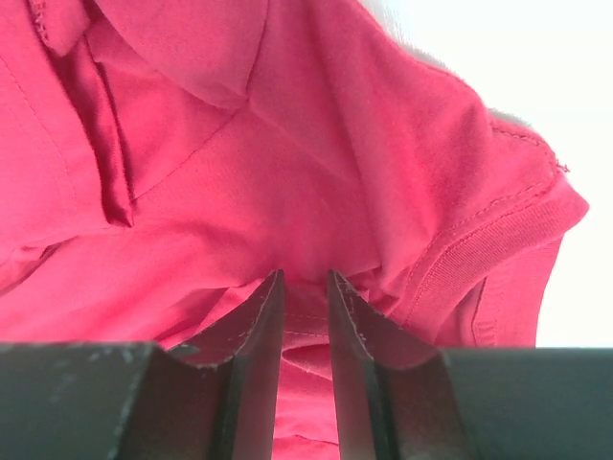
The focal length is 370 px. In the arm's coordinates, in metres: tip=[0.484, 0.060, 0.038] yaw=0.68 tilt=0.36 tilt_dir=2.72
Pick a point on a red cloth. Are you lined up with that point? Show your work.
Red cloth: pixel (196, 148)
Going straight down, the gripper lands at: (308, 264)
Offset right in the image ≈ -0.043 m
Offset up in the image ≈ 0.048 m
Image right, in the arm's axes = (cos(yaw), sin(yaw)) = (cos(0.68), sin(0.68)) = (0.778, 0.629)
Image up, in the arm's axes = (-sin(yaw), cos(yaw)) = (-0.629, 0.778)
Move = offset right × image right + offset up × image up = -0.043 × (0.778, 0.629) + 0.048 × (-0.629, 0.778) = (-0.064, 0.010) m
New position = tip + move = (0.484, 0.060) + (-0.064, 0.010) = (0.420, 0.070) m
Distance to move = √((-0.064)² + 0.010²) = 0.065 m
Lined up (within 0.02 m)? 0.065 ≥ 0.02, so no
